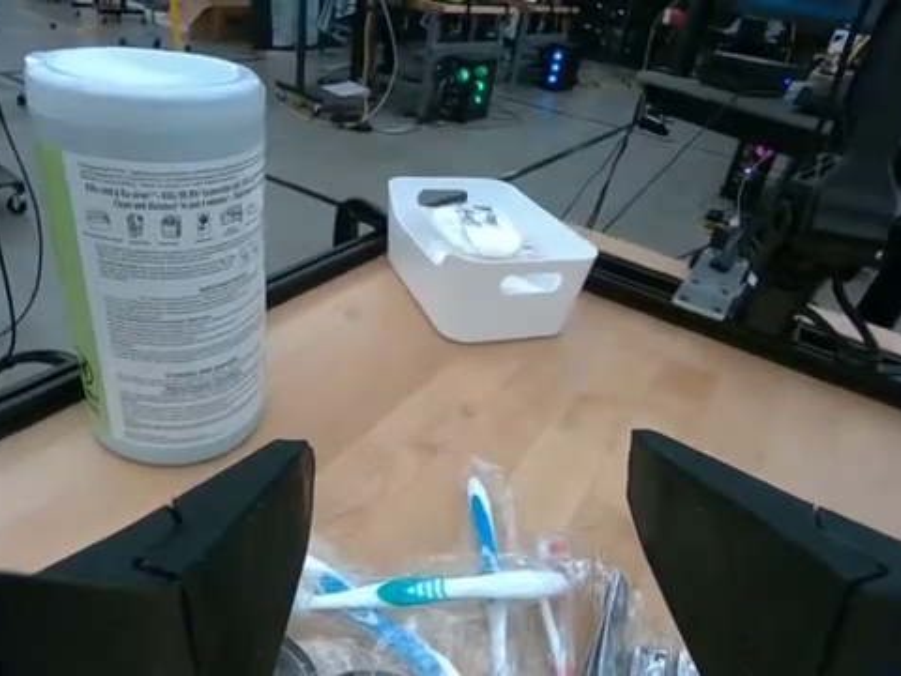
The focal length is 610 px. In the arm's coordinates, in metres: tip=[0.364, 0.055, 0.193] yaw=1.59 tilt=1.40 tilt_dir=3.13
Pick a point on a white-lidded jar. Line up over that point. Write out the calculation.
White-lidded jar: at (166, 254)
Spot straight below the gripper: below the picture
Offset right in the picture ≈ -0.119 m
Offset up in the picture ≈ 0.184 m
Picture right, in the arm's axes = (cos(yaw), sin(yaw)) = (cos(1.59), sin(1.59)) = (-0.019, 1.000)
Picture up, in the arm's axes = (-sin(yaw), cos(yaw)) = (-1.000, -0.019)
Move = offset right · picture right + offset up · picture up = -0.119 · (-0.019, 1.000) + 0.184 · (-1.000, -0.019) = (-0.182, -0.122) m
New position = tip + move = (0.364, 0.055) + (-0.182, -0.122) = (0.182, -0.067) m
Distance to move = √((-0.182)² + (-0.122)²) = 0.219 m
Lined up to begin with (within 0.02 m)? 0.219 ≥ 0.02, so no
